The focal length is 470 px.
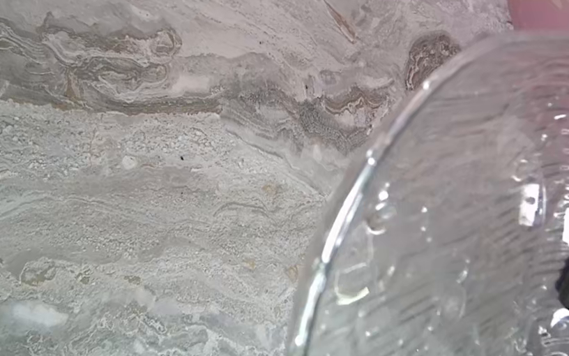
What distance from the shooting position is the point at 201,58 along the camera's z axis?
404 mm

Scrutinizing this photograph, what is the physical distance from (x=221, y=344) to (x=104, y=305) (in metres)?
0.097

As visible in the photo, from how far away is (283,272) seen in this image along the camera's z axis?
1.378 feet

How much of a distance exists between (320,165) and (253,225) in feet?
0.300

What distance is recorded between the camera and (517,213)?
0.480ft

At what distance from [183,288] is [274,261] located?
0.084 metres

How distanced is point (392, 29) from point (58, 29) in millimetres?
348

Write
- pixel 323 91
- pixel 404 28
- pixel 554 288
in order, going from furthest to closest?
pixel 404 28 → pixel 323 91 → pixel 554 288

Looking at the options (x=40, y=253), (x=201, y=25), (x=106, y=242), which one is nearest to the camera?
(x=40, y=253)

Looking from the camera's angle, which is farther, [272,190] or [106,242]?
[272,190]

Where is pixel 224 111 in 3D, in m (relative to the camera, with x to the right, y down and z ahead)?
(-0.052, -0.055, 0.409)

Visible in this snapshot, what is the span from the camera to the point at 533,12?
2.274 ft

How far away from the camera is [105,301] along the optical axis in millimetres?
342

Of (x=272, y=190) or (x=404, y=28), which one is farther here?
(x=404, y=28)

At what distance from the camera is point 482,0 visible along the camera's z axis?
0.629 m

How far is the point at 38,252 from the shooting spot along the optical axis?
0.324 meters

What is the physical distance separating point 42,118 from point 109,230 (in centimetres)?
8.8

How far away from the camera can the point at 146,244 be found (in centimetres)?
36.1

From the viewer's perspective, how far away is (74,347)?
0.328 metres

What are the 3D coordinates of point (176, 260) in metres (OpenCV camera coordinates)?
(-0.085, 0.060, 0.372)

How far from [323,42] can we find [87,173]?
0.259 m

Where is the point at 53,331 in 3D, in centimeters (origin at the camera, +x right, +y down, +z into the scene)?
(-15.6, 9.7, 32.3)

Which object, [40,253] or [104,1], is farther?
[104,1]
